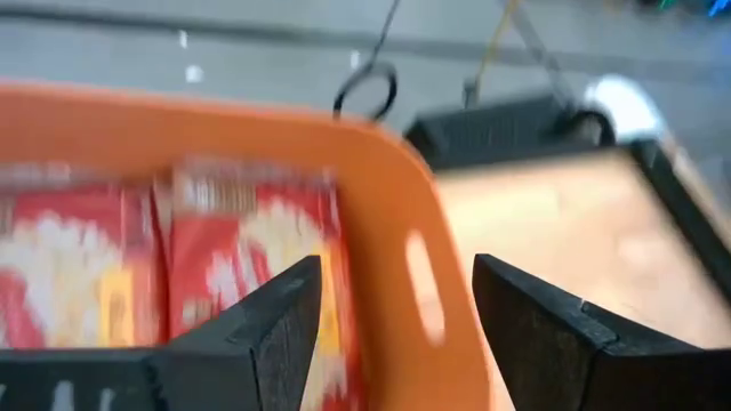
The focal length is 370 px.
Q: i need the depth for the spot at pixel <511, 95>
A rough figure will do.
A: Approx. 208 cm
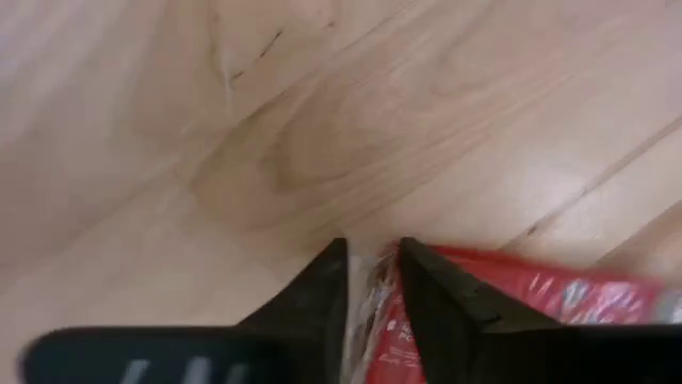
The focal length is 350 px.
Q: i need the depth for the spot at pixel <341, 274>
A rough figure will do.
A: Approx. 8 cm
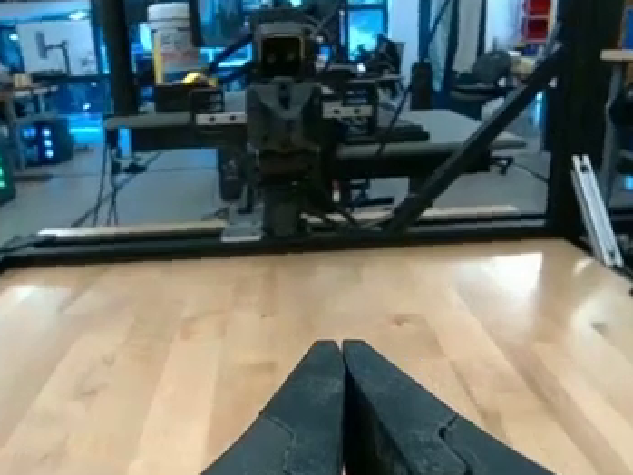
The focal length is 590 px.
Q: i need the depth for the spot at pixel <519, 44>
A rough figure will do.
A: Approx. 581 cm
